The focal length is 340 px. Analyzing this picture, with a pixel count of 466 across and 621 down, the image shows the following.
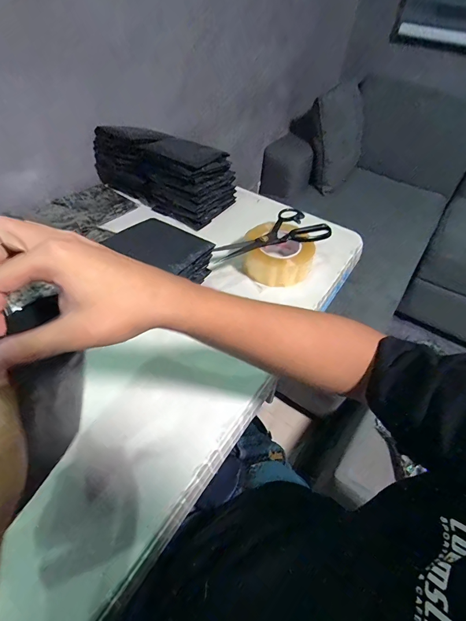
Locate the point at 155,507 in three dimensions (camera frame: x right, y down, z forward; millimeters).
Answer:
(-87, 220, 377)

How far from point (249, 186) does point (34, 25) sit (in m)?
0.98

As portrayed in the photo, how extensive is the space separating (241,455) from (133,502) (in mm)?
208

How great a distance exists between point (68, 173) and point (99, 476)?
654 millimetres

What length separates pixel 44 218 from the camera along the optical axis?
64.2cm

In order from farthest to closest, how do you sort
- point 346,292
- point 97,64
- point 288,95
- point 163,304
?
point 288,95 > point 346,292 > point 97,64 > point 163,304

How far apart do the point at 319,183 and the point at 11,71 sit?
1227mm

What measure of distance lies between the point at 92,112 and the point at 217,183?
1.085 feet

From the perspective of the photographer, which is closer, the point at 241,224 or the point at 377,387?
the point at 377,387

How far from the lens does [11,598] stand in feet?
1.03

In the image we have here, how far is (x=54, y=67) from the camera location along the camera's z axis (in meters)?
0.67

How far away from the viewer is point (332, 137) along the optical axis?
4.581ft

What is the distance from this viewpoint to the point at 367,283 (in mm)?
1277

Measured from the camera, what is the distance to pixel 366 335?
363mm

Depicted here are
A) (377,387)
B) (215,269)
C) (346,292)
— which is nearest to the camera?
(377,387)

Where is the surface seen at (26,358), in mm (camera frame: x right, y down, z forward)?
(-138, 32, 225)

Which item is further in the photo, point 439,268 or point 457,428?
point 439,268

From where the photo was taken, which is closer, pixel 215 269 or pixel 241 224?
pixel 215 269

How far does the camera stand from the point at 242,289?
1.981ft

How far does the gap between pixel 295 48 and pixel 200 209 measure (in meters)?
0.98

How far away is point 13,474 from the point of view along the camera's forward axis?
0.23 metres

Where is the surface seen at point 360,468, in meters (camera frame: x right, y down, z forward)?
(0.301, 0.372, 0.796)

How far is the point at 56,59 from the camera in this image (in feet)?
2.17
